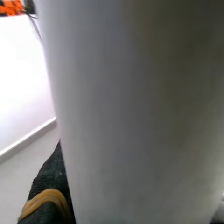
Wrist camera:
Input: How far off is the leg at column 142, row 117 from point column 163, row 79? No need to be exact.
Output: Approx. 1 cm.
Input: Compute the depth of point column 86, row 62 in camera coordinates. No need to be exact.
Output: Approx. 5 cm.
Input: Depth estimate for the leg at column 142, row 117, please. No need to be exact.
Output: Approx. 5 cm.
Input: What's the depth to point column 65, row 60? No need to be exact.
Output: Approx. 5 cm.
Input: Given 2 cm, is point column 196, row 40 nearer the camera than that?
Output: No.
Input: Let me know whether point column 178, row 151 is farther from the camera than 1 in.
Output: Yes.
